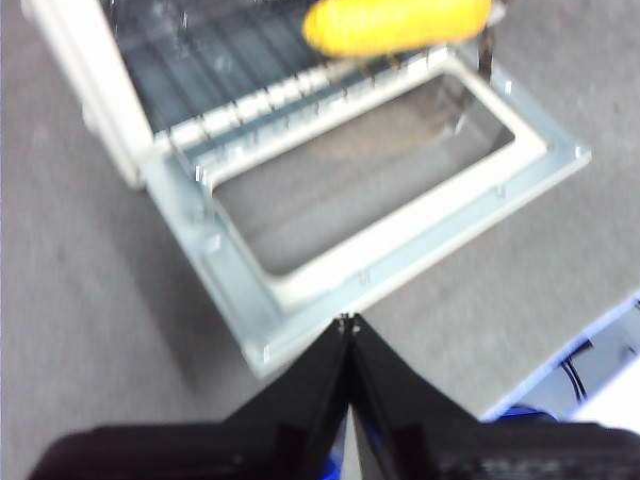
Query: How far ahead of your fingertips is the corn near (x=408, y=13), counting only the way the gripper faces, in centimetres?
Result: ~26.1 centimetres
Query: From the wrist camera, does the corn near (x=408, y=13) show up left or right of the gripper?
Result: right
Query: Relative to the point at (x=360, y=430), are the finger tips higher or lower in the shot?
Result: higher
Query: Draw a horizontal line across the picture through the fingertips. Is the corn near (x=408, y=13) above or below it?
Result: above
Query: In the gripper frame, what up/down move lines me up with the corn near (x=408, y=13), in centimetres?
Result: up 9.6 centimetres
